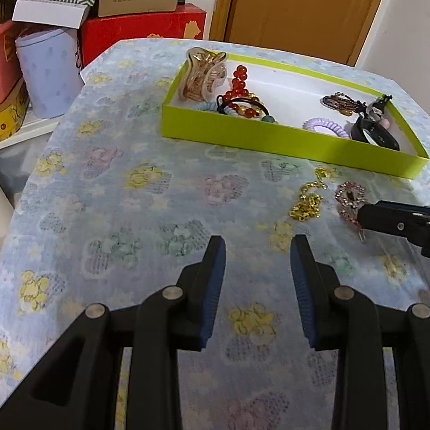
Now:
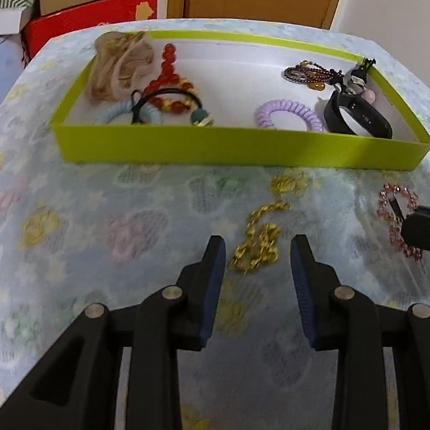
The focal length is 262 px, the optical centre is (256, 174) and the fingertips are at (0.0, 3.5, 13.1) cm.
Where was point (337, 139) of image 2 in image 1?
[359, 145]
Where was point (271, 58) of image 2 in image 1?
[313, 87]
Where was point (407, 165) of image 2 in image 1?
[408, 173]
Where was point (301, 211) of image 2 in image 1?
[334, 191]
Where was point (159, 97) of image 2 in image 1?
[236, 104]
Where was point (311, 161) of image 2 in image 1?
[340, 161]
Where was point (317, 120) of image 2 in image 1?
[346, 135]
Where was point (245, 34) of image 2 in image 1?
[291, 66]
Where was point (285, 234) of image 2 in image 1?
[324, 202]
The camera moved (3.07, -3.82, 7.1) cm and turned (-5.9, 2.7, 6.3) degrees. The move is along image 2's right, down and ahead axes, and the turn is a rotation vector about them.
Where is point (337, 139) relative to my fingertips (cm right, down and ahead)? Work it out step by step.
Same point in image 1: (359, 145)
Lens distortion: small
Without the rotation = (359, 145) rotated by (5.9, -2.7, -6.3) degrees = (342, 107)
Shift in y = 107 - 139 = -32 px
Pixels from centre = 107 - 174 = -67 px
Depth = (focal length * move down - pixels from centre * move ahead) / shift = (262 * (-3.82) - (-67) * 7.1) / (-32) = (-1000.84 - (-475.7)) / (-32) = -525.14 / (-32) = 16.4 cm
Right of the camera ~ 5.3 cm
Down from the camera ~ -2.3 cm
Offset = (right, down, depth) - fingertips = (5.3, -2.3, 16.4) - (0.0, 3.5, 13.1) = (5.3, -5.8, 3.3) cm
Would the fingertips close on that exact spot? no
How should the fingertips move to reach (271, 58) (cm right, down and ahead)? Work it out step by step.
Same point in image 1: (313, 87)
Lens distortion: too large to triangulate
Depth by eye ~ 26.0 cm
Right of the camera ~ 1.6 cm
Down from the camera ~ -12.4 cm
Offset = (right, down, depth) - fingertips = (1.6, -12.4, 26.0) - (0.0, 3.5, 13.1) = (1.6, -15.9, 12.9) cm
Would the fingertips close on that exact spot? no
